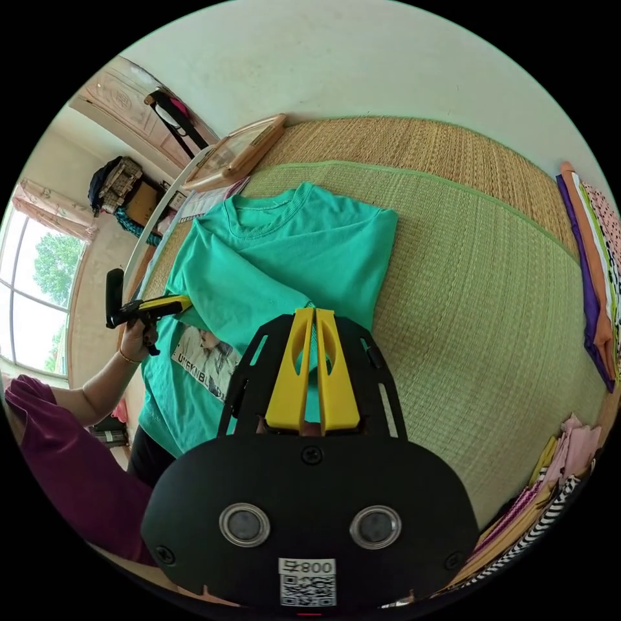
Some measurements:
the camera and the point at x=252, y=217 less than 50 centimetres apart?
Yep

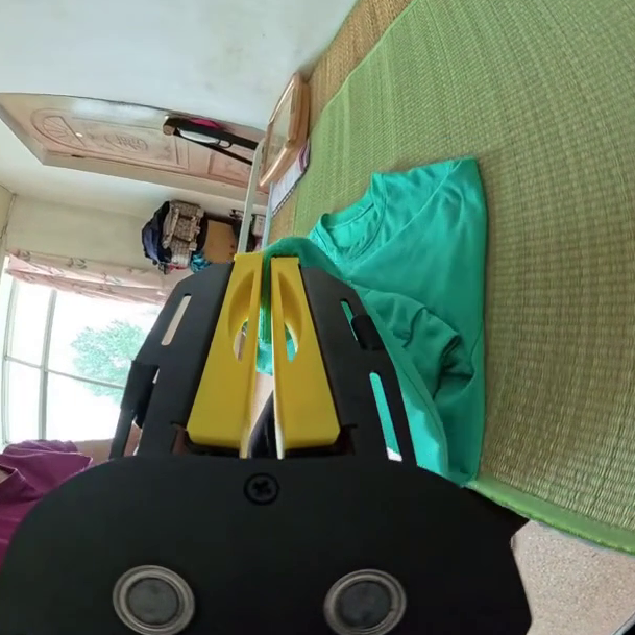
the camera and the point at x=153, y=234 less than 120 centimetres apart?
Nope

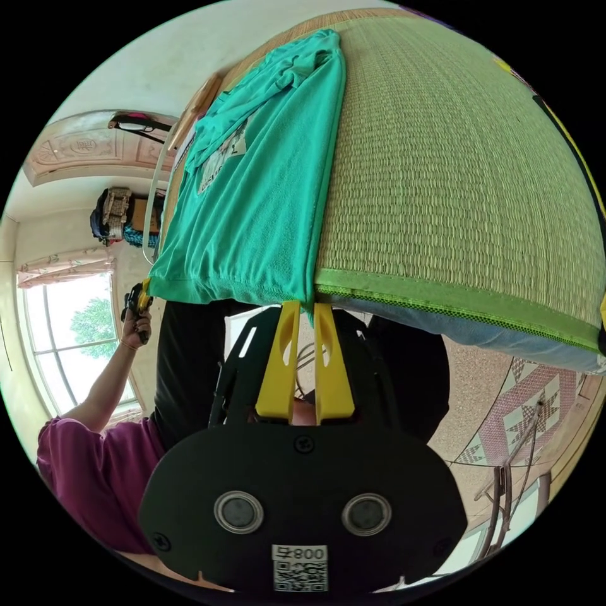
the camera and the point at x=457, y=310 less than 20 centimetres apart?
Yep

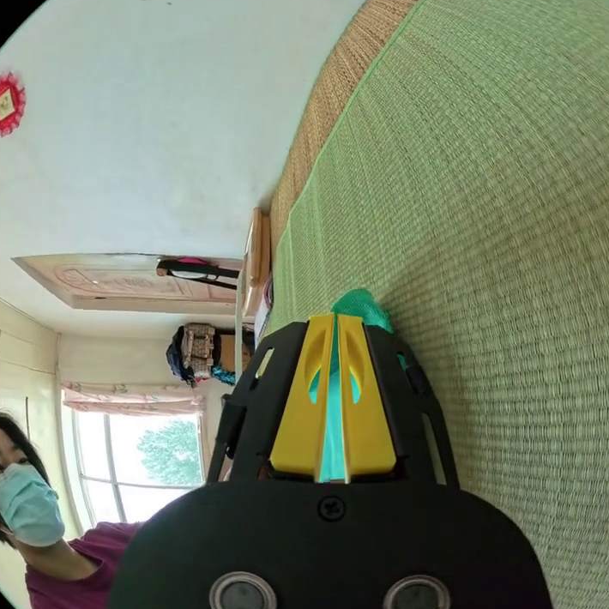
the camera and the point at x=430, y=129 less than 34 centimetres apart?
Yep

